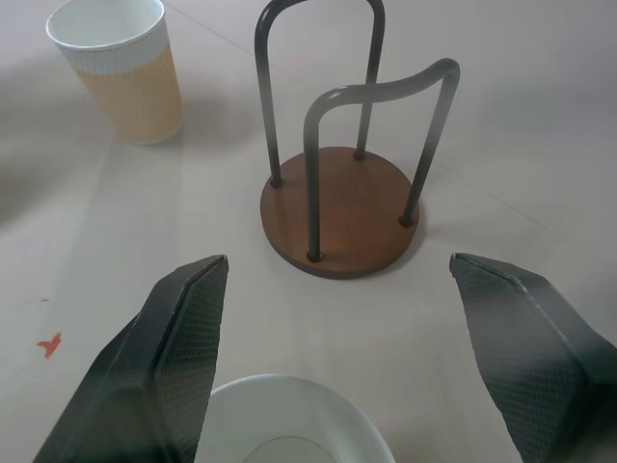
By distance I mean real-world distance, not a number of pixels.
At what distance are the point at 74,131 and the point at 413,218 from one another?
10.84 inches

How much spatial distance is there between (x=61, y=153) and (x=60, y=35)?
0.090 metres

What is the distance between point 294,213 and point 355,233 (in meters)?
0.042

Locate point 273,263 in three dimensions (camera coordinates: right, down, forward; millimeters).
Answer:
(-19, 20, 238)

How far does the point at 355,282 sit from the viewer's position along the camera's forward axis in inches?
9.09

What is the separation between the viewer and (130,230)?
25.2 centimetres

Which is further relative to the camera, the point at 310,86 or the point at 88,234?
the point at 310,86

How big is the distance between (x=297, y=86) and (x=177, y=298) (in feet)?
0.995

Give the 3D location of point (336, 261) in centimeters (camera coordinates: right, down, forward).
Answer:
(2.0, 1.8, 22.9)

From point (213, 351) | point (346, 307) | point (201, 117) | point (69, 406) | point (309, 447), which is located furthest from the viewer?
point (201, 117)

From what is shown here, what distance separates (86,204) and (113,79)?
0.087 metres

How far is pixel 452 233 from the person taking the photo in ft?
0.822

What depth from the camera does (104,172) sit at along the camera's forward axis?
0.283 metres

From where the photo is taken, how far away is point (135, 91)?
25.6 cm

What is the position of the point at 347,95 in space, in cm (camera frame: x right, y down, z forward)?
(1.6, -4.9, 13.7)

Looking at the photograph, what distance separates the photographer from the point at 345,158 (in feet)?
0.912

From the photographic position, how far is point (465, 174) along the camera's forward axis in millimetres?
279

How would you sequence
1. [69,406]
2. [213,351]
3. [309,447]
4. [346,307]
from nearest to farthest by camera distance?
1. [69,406]
2. [213,351]
3. [309,447]
4. [346,307]

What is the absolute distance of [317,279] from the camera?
23.2cm

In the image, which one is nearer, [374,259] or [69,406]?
[69,406]

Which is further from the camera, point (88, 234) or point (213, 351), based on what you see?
point (88, 234)

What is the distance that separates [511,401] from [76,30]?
315 millimetres

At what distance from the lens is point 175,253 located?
241 millimetres
